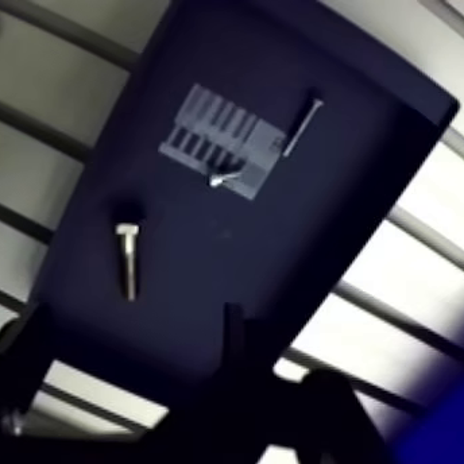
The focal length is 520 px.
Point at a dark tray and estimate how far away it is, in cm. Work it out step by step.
Pixel: (250, 242)
Edge pixels: (108, 125), (336, 280)
Span in the image = sqrt((336 - 108)^2 + (280 - 125)^2) = 276 px
True span ≈ 12.7 cm
Distance = focal length * true span / span in the image = 520 * 12.7 / 276 = 23.9 cm
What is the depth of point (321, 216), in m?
0.249
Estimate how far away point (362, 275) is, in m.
0.272
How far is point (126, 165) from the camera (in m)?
0.234
